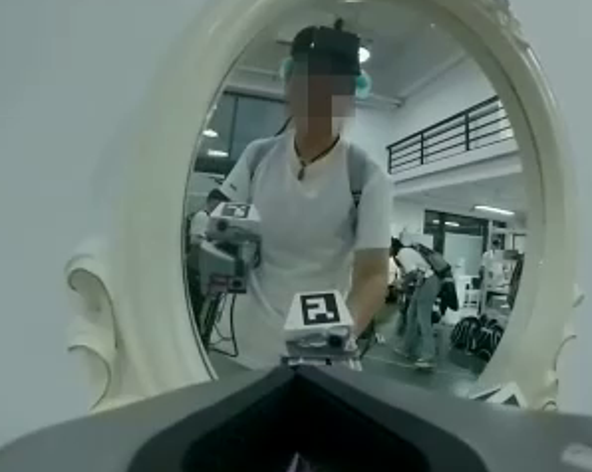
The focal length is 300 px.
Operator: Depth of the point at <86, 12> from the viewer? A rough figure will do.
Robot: Looking through the camera, the point at <86, 12> is about 8 inches away.
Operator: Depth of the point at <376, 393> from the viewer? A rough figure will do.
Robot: Looking through the camera, the point at <376, 393> is about 3 inches away.
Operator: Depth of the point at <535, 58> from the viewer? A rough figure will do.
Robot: Looking through the camera, the point at <535, 58> is about 12 inches away.
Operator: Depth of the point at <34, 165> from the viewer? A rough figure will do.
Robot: Looking through the camera, the point at <34, 165> is about 8 inches away.
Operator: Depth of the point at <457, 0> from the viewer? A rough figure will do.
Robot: Looking through the camera, the point at <457, 0> is about 11 inches away.
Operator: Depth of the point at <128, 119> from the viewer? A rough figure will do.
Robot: Looking through the camera, the point at <128, 119> is about 8 inches away.
